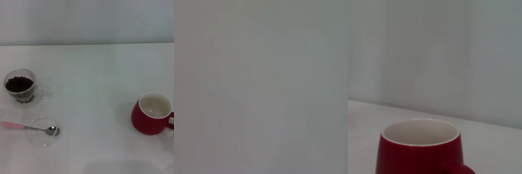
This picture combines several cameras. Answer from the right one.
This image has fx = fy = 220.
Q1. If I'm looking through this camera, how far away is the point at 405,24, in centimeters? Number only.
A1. 56.9

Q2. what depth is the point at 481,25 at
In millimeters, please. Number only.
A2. 499

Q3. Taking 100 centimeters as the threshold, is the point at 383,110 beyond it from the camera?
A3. Nope

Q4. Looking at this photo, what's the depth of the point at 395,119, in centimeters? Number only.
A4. 54.3

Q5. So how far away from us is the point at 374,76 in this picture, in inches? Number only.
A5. 25.1

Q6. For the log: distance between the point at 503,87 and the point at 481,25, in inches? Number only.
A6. 5.9

